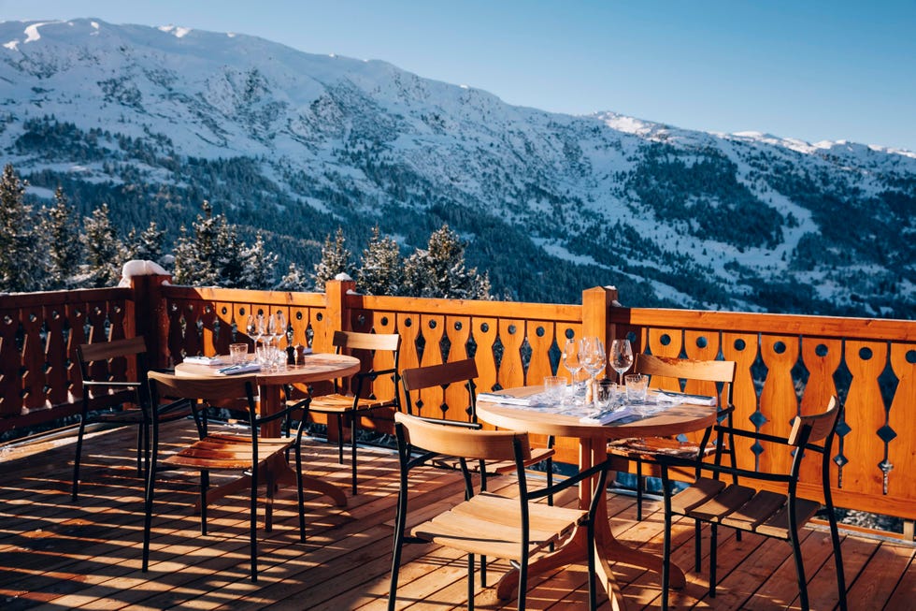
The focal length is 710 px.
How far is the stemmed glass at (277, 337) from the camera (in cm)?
420.7
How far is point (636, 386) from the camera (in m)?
3.012
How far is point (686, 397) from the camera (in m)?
3.102
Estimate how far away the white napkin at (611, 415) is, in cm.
270.3
